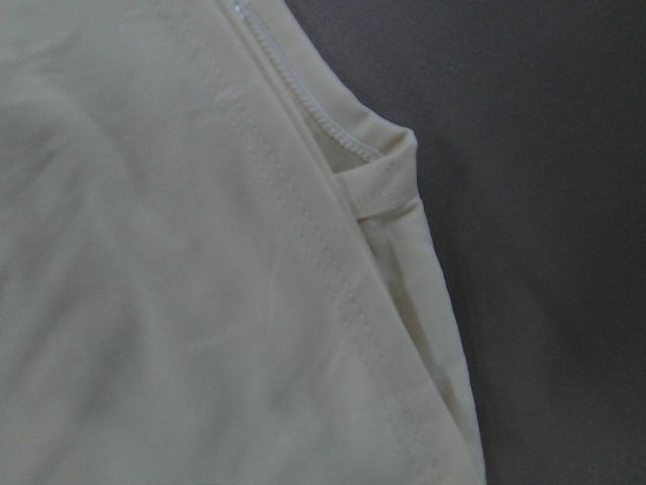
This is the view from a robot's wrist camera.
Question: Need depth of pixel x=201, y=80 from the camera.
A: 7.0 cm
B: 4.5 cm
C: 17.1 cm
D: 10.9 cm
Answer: C

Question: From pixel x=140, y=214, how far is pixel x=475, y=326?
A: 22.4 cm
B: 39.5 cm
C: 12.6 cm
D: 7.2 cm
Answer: C

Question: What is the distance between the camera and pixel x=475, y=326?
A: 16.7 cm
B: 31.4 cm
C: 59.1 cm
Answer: A

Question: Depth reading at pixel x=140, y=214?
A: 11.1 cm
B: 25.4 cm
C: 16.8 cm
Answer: C

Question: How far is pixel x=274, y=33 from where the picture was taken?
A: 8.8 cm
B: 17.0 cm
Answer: B

